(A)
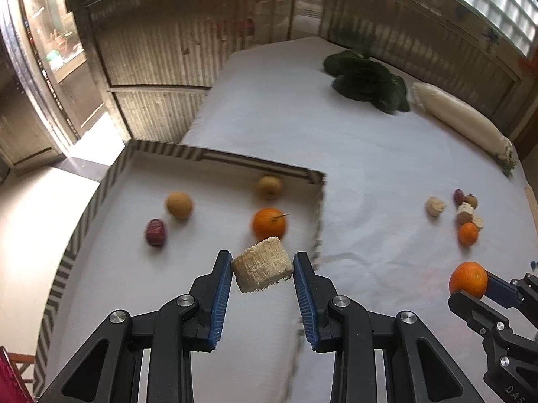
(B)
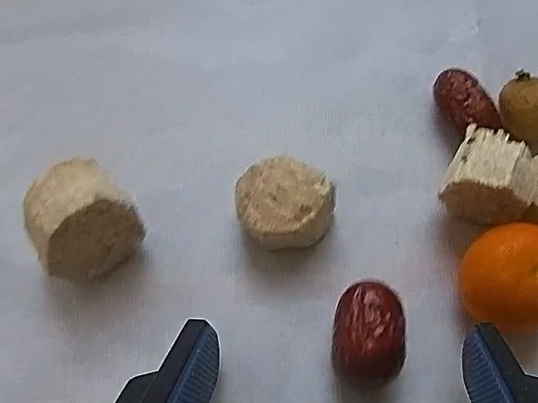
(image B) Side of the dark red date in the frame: right.
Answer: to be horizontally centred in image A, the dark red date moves right.
